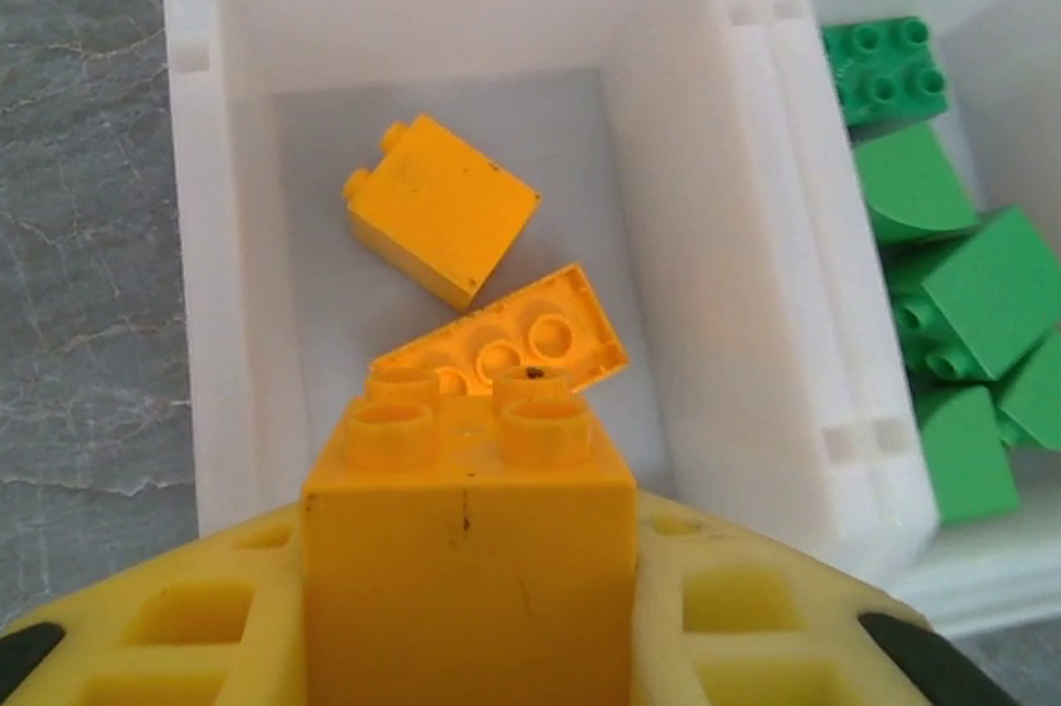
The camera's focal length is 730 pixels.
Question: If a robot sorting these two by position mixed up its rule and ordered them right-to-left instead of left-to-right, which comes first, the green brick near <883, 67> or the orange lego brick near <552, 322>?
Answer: the green brick

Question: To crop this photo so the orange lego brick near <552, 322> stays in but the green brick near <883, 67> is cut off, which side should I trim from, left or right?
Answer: right

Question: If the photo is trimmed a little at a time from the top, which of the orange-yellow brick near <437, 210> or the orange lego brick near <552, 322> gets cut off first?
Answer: the orange-yellow brick

